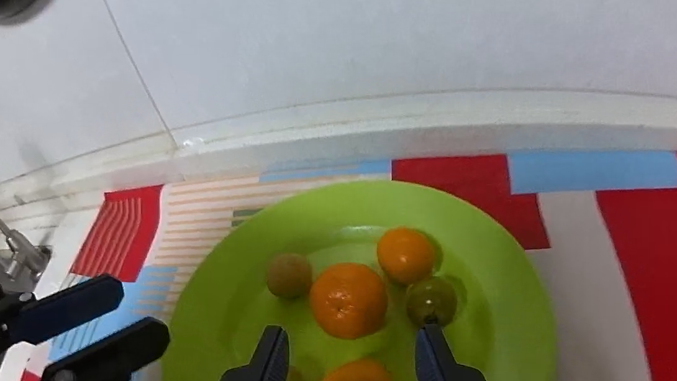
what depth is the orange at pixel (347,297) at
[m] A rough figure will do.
0.19
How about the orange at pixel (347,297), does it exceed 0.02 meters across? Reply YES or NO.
YES
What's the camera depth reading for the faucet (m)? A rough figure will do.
0.31
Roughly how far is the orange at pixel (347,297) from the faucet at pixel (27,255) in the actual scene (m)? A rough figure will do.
0.38
